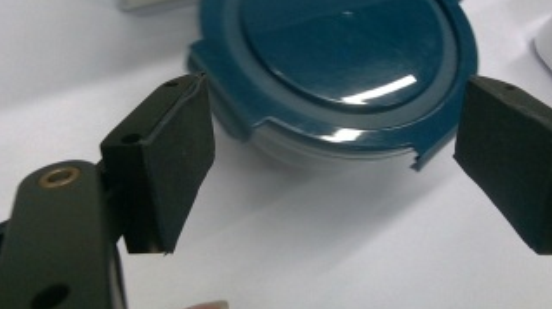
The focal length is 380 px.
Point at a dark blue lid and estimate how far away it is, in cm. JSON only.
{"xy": [334, 51], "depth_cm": 18.0}
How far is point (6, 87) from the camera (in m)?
0.206
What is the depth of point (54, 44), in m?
0.225
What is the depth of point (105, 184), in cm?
7.3
